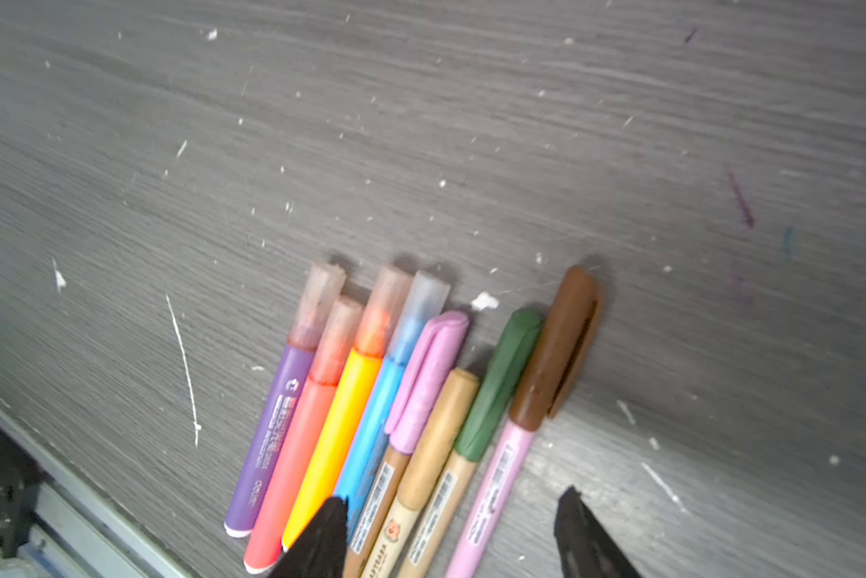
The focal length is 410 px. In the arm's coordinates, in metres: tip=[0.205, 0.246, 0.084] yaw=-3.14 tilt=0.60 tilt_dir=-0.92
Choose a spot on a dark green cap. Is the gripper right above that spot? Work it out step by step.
Dark green cap: pixel (519, 336)
Spot straight below the gripper: (516, 428)
Error right in the picture ~ 0.002 m
Error up in the picture ~ 0.032 m
Picture right, in the arm's axes = (cos(yaw), sin(yaw)) = (cos(-3.14), sin(-3.14)) = (-1.000, -0.002)
Picture up, in the arm's axes = (-sin(yaw), cos(yaw)) = (0.002, -1.000)
Move = error right * picture right + error up * picture up = 0.002 * (-1.000, -0.002) + 0.032 * (0.002, -1.000) = (-0.002, -0.032) m
Goal = tip + move = (0.205, 0.246) + (-0.002, -0.032) = (0.203, 0.214) m
Length of the move = sqrt((-0.002)**2 + (-0.032)**2) = 0.032 m
Lined up (within 0.02 m)? 0.032 >= 0.02, so no
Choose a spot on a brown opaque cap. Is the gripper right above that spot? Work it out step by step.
Brown opaque cap: pixel (571, 321)
Spot straight below the gripper: (516, 428)
Error right in the picture ~ 0.020 m
Error up in the picture ~ 0.038 m
Picture right, in the arm's axes = (cos(yaw), sin(yaw)) = (cos(-3.14), sin(-3.14)) = (-1.000, -0.002)
Picture up, in the arm's axes = (-sin(yaw), cos(yaw)) = (0.002, -1.000)
Move = error right * picture right + error up * picture up = 0.020 * (-1.000, -0.002) + 0.038 * (0.002, -1.000) = (-0.020, -0.038) m
Goal = tip + move = (0.205, 0.246) + (-0.020, -0.038) = (0.185, 0.208) m
Length of the move = sqrt((-0.020)**2 + (-0.038)**2) = 0.043 m
Lined up (within 0.02 m)? 0.043 >= 0.02, so no
